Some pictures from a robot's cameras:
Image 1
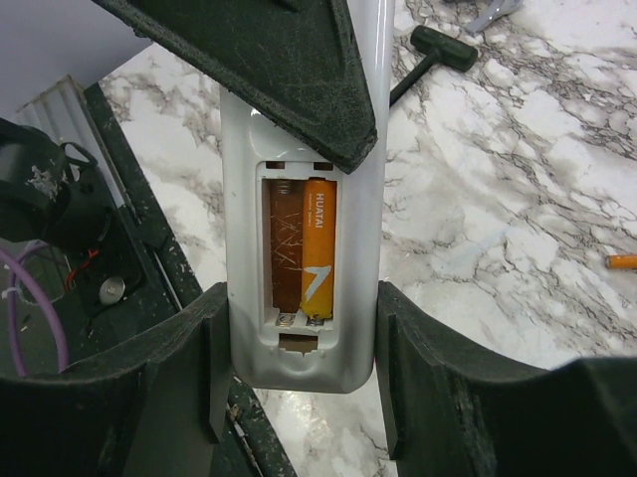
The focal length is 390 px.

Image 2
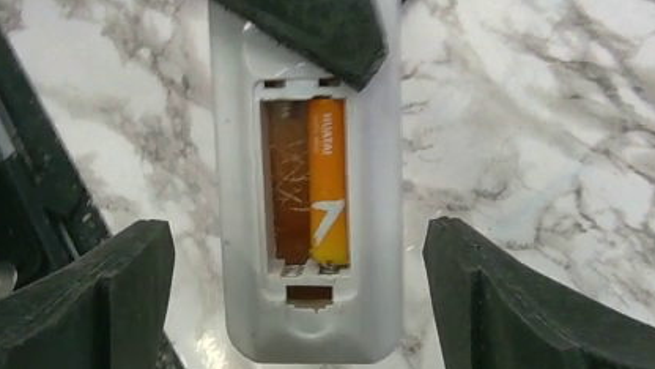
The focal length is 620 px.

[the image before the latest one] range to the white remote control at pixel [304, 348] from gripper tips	1.2in
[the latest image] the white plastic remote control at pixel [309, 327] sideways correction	Right: 0.1in
